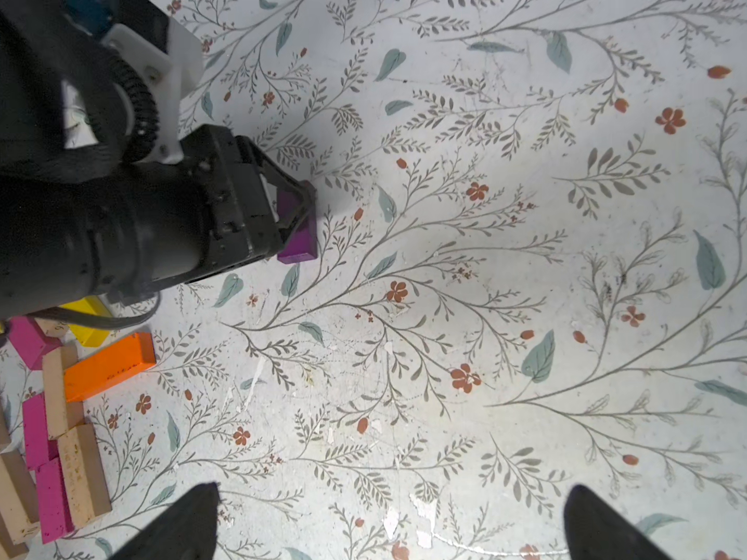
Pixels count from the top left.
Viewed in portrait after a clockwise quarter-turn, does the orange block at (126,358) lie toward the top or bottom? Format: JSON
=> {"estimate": "top"}
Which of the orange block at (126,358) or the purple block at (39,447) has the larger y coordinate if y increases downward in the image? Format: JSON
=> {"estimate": "the purple block"}
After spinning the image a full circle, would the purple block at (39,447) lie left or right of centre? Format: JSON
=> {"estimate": "left"}
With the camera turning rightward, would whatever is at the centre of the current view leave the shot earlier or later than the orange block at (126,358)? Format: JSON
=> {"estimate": "later"}
